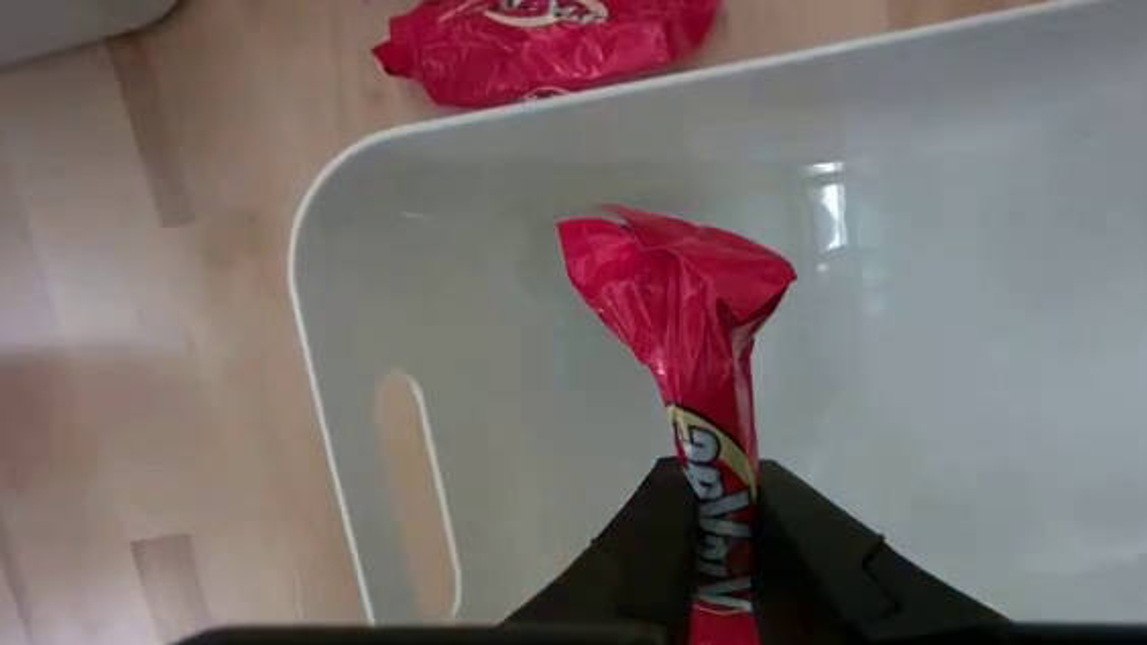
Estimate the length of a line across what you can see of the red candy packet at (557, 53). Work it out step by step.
Physical size ≈ 8.1 cm
Endpoints: (375, 53), (686, 53)
Apparent size = 686 − 375 = 311 px
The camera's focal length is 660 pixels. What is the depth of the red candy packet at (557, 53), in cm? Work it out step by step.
Depth = focal length × physical size / apparent size = 660 × 8.1 / 311 = 17.2 cm
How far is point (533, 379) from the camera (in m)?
0.194
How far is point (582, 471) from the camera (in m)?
0.197
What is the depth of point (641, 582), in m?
0.065
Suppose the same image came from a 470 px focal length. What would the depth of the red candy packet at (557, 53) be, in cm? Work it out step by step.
Depth = focal length × physical size / apparent size = 470 × 8.1 / 311 = 12.2 cm
